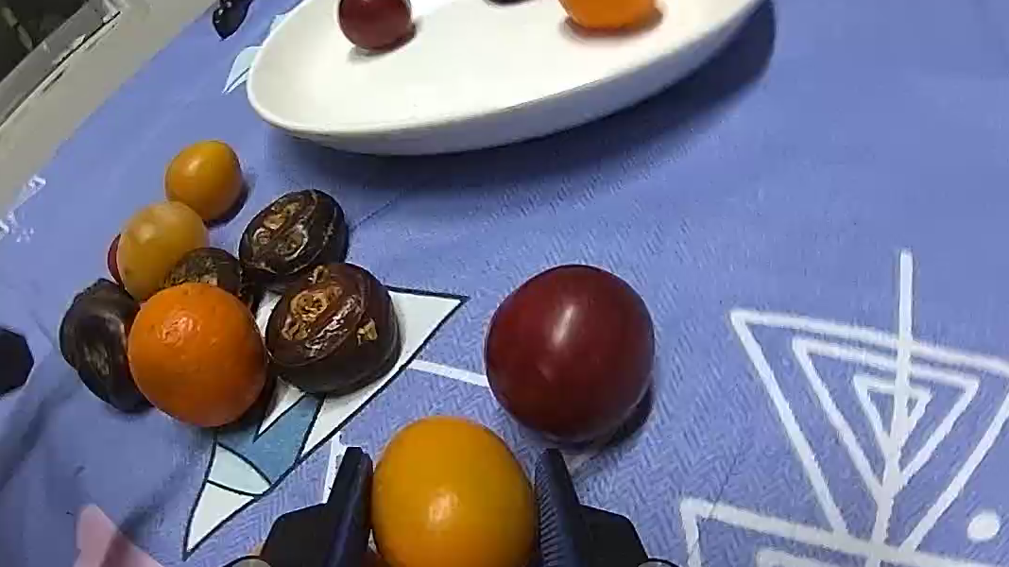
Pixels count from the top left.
how wide the dark red round fruit seen at (570, 346) is? Answer in metres.

0.035 meters

Which is nearer to the camera, would you say: the white plate or the dark red round fruit seen at (570, 346)?

The dark red round fruit

How far off is the dark brown wrinkled fruit seen at (97, 320) from whoever took this picture? Answer in metres.

0.183 meters

